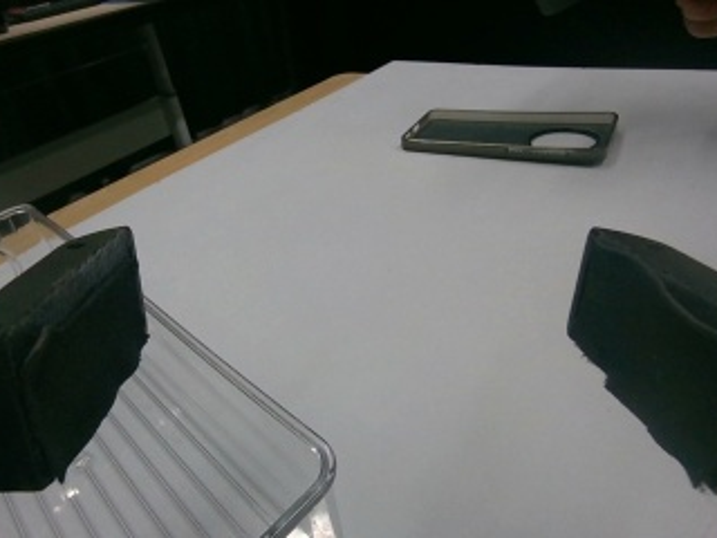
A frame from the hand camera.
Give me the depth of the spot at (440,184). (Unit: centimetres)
Roughly 38 centimetres.

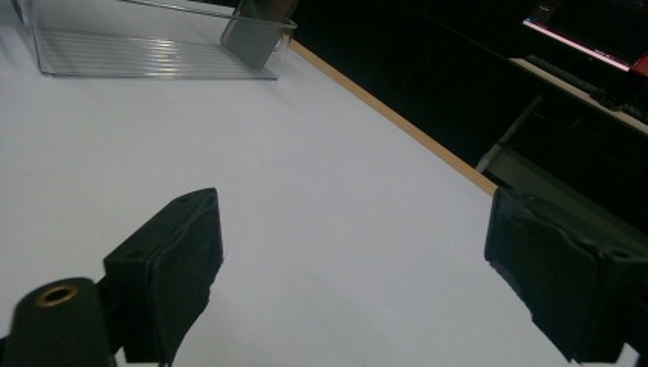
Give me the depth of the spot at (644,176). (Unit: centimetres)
Roughly 147 centimetres.

